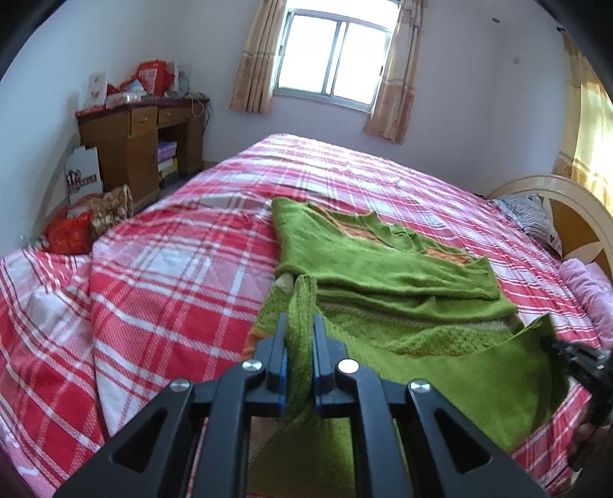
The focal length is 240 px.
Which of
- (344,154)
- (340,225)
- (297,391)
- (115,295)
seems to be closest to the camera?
(297,391)

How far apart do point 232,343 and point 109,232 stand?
0.831ft

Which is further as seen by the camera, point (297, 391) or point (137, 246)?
point (137, 246)

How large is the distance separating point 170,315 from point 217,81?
229.7 cm

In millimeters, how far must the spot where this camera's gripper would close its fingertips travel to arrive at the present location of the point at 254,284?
106

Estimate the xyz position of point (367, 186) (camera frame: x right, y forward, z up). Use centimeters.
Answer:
(19.7, 63.2, 21.4)

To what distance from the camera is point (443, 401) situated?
0.054m

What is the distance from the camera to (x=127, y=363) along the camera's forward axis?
0.435ft

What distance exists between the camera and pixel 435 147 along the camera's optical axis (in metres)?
1.768

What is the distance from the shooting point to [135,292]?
0.183 m

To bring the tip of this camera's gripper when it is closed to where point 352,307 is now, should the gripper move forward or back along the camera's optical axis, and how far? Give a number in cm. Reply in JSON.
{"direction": "forward", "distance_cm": 9.5}

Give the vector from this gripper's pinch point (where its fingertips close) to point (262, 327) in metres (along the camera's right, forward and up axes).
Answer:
(-0.028, 0.048, -0.018)

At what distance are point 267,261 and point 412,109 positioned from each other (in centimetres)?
220.0

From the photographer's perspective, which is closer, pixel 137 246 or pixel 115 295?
pixel 115 295

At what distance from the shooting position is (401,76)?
1408 mm

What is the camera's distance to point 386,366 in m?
0.166

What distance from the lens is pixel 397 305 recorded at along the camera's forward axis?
0.228 m

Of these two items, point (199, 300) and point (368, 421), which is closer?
point (368, 421)

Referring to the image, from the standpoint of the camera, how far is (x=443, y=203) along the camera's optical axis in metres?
0.735

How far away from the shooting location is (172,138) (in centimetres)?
159.2

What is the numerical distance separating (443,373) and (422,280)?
12.6 cm

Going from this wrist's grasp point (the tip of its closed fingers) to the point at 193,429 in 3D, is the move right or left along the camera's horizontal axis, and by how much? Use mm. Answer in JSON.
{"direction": "left", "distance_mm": 33}

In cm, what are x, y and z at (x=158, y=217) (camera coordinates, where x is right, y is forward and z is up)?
(-20.7, 29.7, 6.5)

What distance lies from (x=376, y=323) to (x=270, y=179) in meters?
0.377

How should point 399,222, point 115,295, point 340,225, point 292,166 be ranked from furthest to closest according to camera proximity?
point 292,166 > point 399,222 > point 340,225 > point 115,295

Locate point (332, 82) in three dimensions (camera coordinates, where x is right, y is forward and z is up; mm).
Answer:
(310, 1663, 1616)

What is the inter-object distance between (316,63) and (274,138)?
1.319 meters
